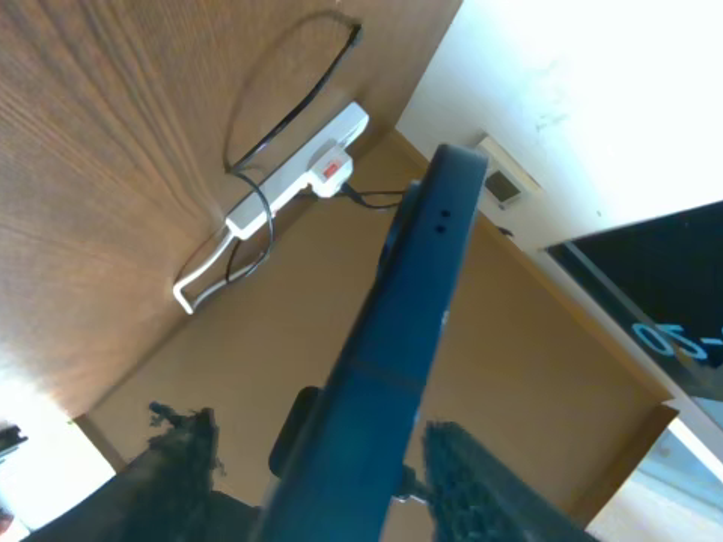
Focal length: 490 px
Distance between pixel [419, 134] and pixel [115, 392] please
(in m)
Answer:
0.754
how far between pixel [26, 485] and pixel [231, 356]
(in m)
Answer:
1.993
In this picture, how far from the camera is pixel [231, 356]? (in m)
Answer:
0.909
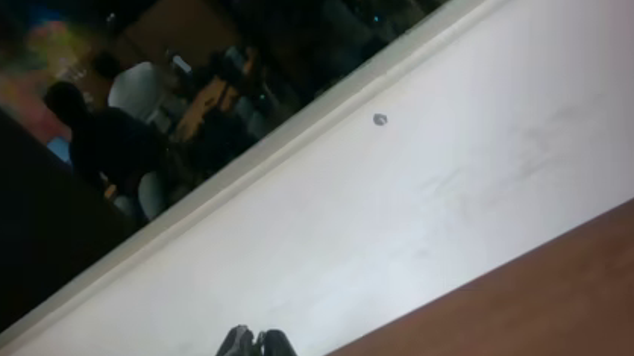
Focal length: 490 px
Distance between pixel [508, 203] and pixel [331, 2] please
(in m)
Answer:
1.183
how far between pixel [527, 353] and pixel [106, 232]
(in m)
Answer:
1.137
In this picture, how far from the camera is pixel [357, 317]? (in m)
Answer:
0.865
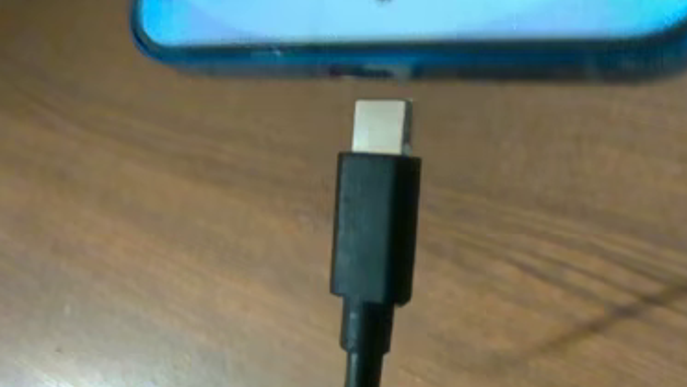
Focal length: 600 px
Distance between pixel [28, 118] and pixel [481, 284] please
(in m)
Answer:
0.444
how far between pixel [625, 308] and pixel [203, 284]
(in m)
Answer:
0.255
In this picture, how far from the camera is pixel [203, 284]? (in m)
Answer:
0.396
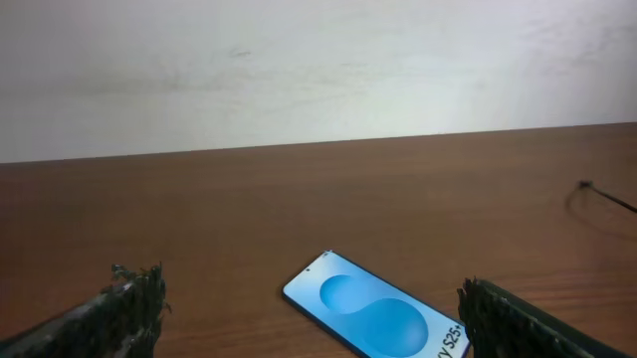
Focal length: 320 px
Distance between pixel [218, 281] and pixel [345, 217] please
(in m)
Answer:
0.176
how far between pixel [428, 148] and pixel [526, 41]
(in m)
Answer:
0.264
In this picture, how far from the camera is pixel [345, 217]? (in m)
Answer:
0.425
